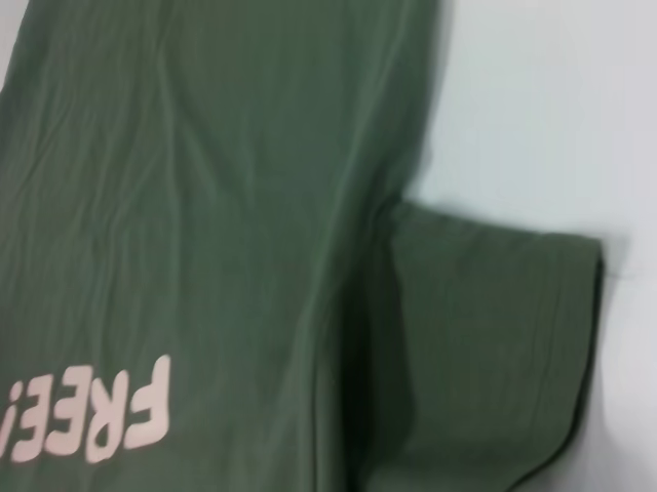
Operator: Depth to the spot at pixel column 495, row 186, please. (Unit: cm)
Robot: 25.7
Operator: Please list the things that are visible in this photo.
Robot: A green shirt and a white surface
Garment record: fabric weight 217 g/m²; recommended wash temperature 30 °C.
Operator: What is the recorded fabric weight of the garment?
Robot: 217 g/m²
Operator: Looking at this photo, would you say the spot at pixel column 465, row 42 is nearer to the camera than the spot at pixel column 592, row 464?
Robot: Nope
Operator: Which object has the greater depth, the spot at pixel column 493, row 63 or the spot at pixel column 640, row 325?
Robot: spot at pixel column 493, row 63
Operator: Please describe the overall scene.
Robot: A dark green shirt lies on a plain white surface, with one sleeve extending towards the right. Pale pink lettering reading "FREE!" appears upside down near the lower left, and the fabric shows several soft folds.
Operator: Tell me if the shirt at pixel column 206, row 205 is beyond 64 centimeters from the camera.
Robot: Nope
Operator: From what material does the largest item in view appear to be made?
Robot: Soft fabric
